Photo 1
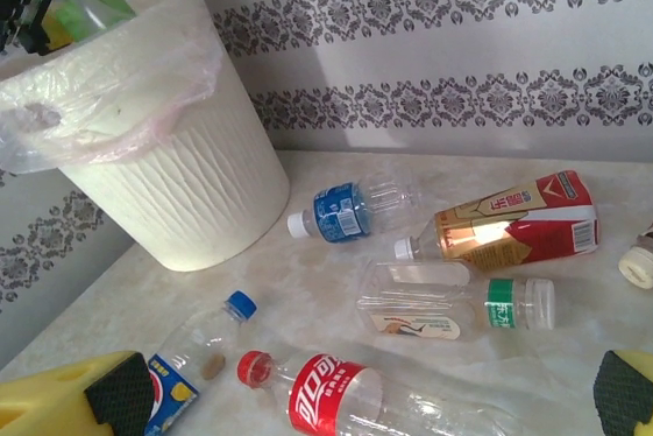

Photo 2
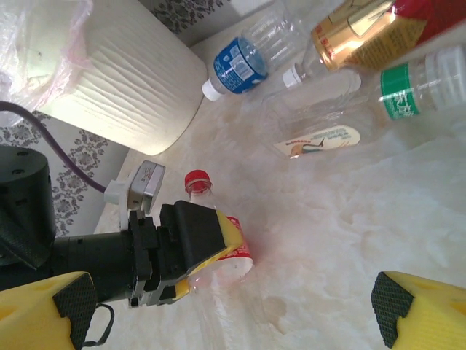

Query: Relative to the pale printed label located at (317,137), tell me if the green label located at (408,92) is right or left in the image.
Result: right
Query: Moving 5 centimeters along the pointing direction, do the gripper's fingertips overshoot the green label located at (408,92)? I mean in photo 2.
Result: no
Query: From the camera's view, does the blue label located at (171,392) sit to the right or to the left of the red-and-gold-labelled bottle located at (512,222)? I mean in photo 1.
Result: left
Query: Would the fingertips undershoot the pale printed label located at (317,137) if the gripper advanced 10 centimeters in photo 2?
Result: yes
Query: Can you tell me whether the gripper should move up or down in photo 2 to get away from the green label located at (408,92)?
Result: down
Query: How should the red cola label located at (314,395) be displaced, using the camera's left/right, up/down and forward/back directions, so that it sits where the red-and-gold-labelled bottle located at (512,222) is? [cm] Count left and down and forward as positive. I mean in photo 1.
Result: [-16.4, -12.5, +6.2]
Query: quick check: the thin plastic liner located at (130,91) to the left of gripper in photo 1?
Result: yes
